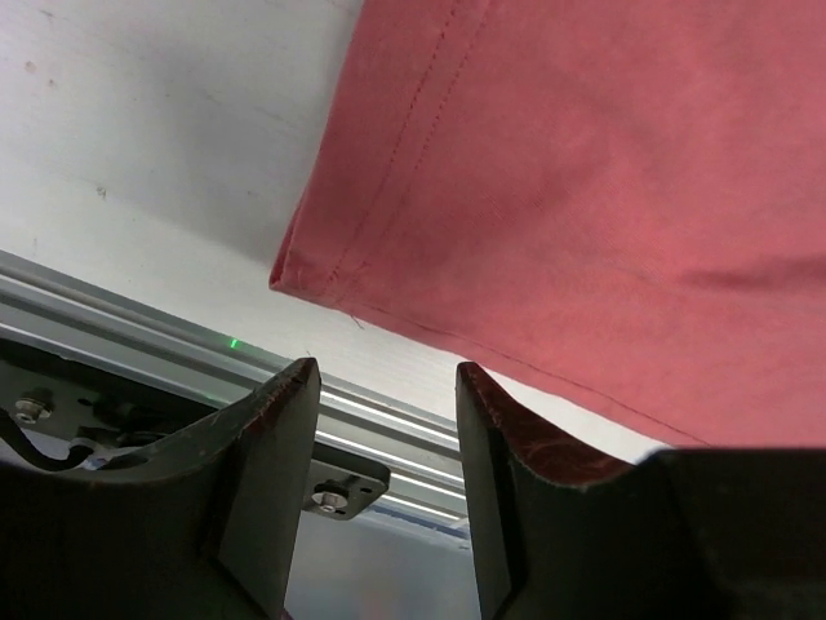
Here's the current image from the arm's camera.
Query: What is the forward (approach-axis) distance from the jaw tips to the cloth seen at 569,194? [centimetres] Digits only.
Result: 2.0
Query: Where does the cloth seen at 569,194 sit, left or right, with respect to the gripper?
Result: right
